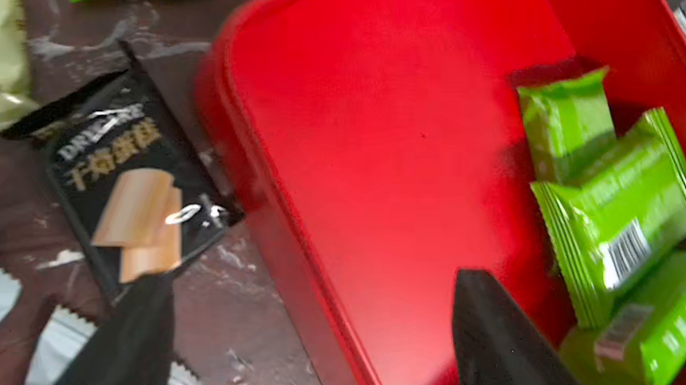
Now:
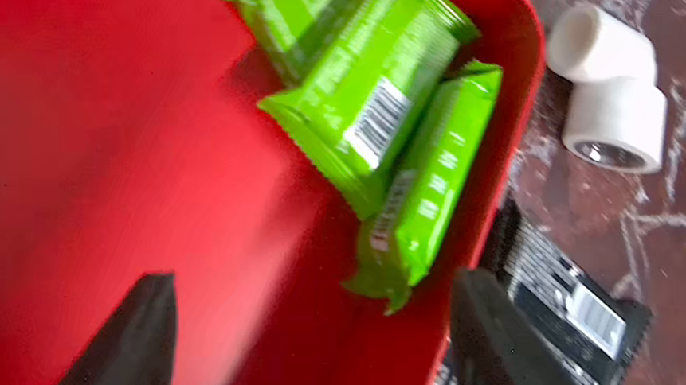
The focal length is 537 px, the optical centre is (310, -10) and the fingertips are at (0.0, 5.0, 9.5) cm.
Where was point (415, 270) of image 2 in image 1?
out of view
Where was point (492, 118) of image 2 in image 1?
out of view
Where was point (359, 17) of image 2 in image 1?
[630, 159]
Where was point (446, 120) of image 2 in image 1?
out of view
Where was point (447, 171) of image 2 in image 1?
out of view
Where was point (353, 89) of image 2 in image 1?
[613, 214]
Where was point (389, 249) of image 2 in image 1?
[623, 357]
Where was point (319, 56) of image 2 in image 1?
[593, 173]
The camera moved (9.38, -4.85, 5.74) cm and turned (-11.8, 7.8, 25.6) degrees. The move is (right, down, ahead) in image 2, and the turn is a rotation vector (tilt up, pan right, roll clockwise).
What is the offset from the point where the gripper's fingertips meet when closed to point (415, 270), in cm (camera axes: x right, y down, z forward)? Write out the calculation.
Same point in image 1: out of view, so can't triangulate
Estimated depth: about 15.8 cm
Right of the camera: about 3.1 cm
Down from the camera: about 7.7 cm
Offset = (right, down, depth) - fingertips = (3.1, 7.7, 15.8) - (0.0, 5.0, 9.5) = (3.1, 2.7, 6.3) cm
Would the fingertips close on that exact spot? no
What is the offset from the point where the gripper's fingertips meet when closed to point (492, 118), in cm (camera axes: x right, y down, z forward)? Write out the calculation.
Same point in image 1: out of view, so can't triangulate
Estimated depth: about 19.2 cm
Right of the camera: about 6.5 cm
Down from the camera: about 4.3 cm
Offset = (right, down, depth) - fingertips = (6.5, 4.3, 19.2) - (0.0, 5.0, 9.5) = (6.5, -0.7, 9.7) cm
Would the fingertips close on that exact spot? no
